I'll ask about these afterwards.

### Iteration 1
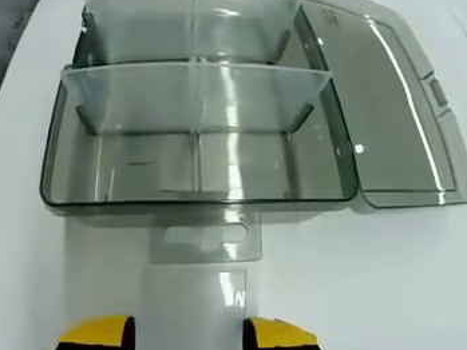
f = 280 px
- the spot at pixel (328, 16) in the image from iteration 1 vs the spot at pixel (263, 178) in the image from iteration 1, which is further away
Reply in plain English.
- It would be the spot at pixel (328, 16) in the image from iteration 1.
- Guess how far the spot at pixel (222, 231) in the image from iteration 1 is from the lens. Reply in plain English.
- Around 9.0 cm.

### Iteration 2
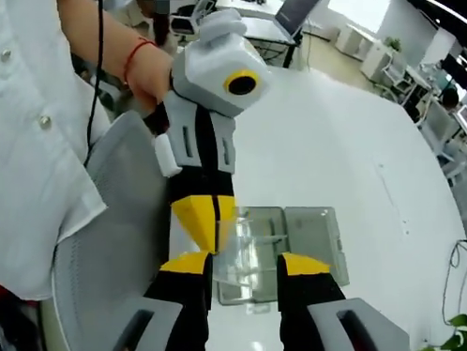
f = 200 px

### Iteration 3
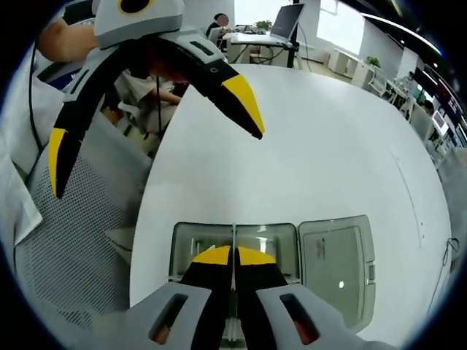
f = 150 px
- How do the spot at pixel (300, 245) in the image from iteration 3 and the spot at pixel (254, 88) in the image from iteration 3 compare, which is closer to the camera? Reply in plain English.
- The nearer one is the spot at pixel (300, 245) in the image from iteration 3.
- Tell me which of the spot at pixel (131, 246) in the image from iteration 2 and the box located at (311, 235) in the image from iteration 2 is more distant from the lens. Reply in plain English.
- The box located at (311, 235) in the image from iteration 2.
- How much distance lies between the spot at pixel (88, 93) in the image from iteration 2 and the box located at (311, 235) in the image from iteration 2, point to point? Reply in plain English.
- Roughly 42.4 cm in a straight line.
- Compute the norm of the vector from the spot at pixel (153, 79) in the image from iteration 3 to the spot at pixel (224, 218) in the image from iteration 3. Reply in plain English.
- About 76.6 cm apart.
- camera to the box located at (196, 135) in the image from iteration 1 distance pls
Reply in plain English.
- The camera is 14.6 cm from the box located at (196, 135) in the image from iteration 1.
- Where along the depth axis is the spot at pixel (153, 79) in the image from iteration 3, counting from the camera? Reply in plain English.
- Roughly 57.3 cm from the viewpoint.
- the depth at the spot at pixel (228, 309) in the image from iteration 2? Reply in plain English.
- Roughly 27.1 cm from the viewpoint.
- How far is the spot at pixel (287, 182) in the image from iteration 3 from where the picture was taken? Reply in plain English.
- 21.1 cm, roughly.
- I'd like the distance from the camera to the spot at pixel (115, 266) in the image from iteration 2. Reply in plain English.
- About 22.3 cm.
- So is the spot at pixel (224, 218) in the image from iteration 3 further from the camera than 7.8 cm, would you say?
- Yes
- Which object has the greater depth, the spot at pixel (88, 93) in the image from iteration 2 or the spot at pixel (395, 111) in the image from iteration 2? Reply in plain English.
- That's the spot at pixel (395, 111) in the image from iteration 2.
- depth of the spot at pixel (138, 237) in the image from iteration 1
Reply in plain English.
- Somewhere near 12.5 cm.
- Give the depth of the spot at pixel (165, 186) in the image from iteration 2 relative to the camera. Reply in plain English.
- That's 37.5 cm.
